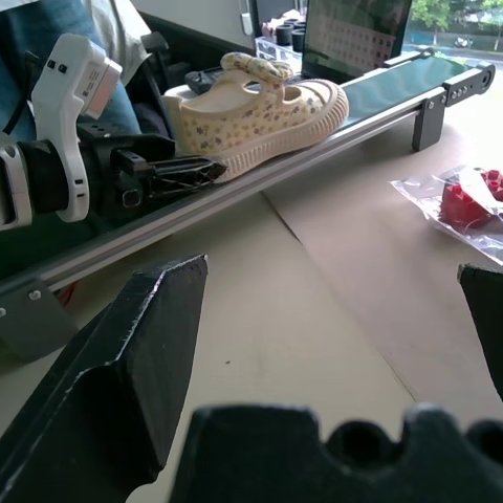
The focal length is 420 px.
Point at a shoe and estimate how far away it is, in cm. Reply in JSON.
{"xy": [237, 125], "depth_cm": 34.4}
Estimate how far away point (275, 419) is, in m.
0.047
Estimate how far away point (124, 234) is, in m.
0.311
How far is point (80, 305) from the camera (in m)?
0.339
